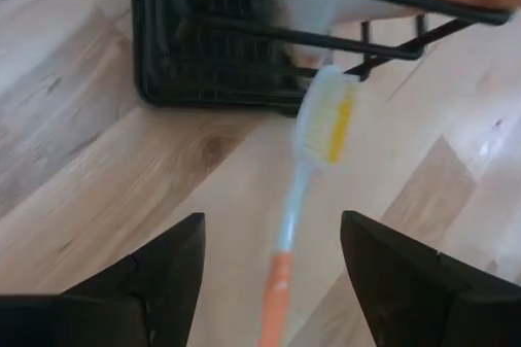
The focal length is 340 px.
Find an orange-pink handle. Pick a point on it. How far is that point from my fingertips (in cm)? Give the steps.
Where the fingertips would meet: pixel (278, 223), depth ≈ 11.0 cm
Orange-pink handle: pixel (278, 286), depth ≈ 16.2 cm
Ahead = object depth − fingertip depth = 16.2 − 11.0 = 5.2 cm
Right of the fingertips ≈ 0.5 cm
Down from the fingertips ≈ 4.0 cm
Straight-line distance = √(ahead² + right² + down²) = √(5.2² + 0.5² + 4.0²) = 6.6 cm
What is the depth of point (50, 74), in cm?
13.1
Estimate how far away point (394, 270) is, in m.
0.075
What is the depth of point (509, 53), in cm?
24.6
